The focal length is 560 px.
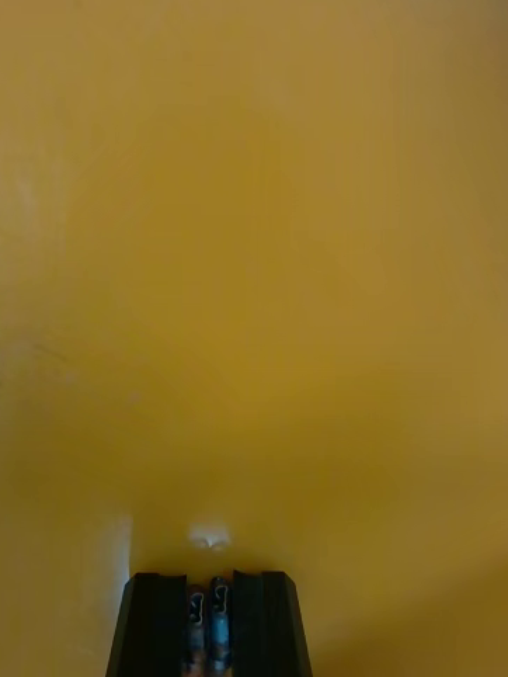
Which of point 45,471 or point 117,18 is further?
point 45,471

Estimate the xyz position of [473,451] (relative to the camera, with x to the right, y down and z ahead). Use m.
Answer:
(0.036, 0.018, 0.094)

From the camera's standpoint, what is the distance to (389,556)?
0.100m

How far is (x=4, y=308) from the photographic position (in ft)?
0.260

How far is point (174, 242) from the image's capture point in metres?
0.078

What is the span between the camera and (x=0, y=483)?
0.089 m

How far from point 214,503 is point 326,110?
6.3cm

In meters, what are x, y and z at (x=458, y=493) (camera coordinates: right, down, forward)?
(0.034, 0.026, 0.096)

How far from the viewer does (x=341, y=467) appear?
0.093 m

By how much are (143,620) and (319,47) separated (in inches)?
3.50

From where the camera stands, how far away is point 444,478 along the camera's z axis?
95 millimetres

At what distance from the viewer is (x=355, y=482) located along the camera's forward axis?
94 millimetres

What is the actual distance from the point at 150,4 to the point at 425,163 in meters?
0.042

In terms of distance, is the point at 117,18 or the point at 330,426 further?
the point at 330,426

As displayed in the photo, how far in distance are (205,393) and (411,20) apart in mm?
59

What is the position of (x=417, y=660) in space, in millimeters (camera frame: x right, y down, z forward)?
(31, 61, 109)

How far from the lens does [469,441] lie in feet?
0.306

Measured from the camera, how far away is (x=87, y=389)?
0.085 meters

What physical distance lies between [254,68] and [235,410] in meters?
0.050

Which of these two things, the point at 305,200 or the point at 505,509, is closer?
the point at 305,200
